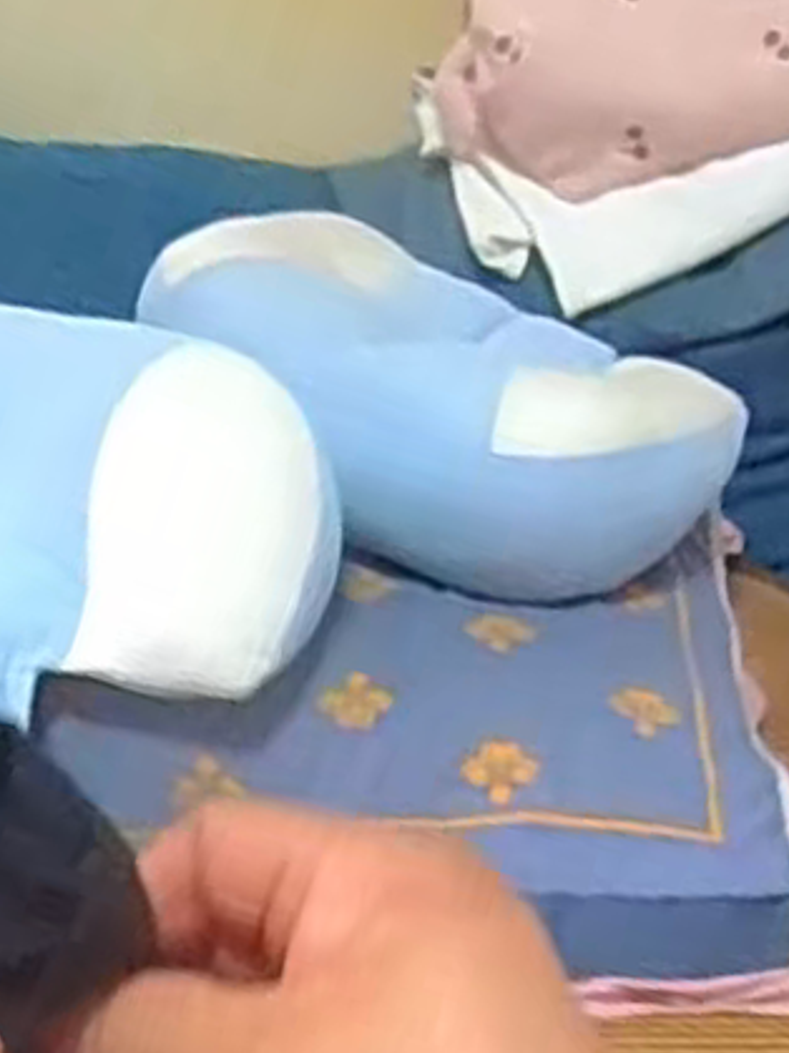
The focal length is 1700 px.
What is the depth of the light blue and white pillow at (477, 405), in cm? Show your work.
Endpoints: (142, 283), (695, 527)
True size ≈ 33.8 cm
Size in the image = sqrt((695 - 142)^2 + (527 - 283)^2) = 604 px
Depth = focal length * true size / size in the image = 1700 * 33.8 / 604 = 95.1 cm
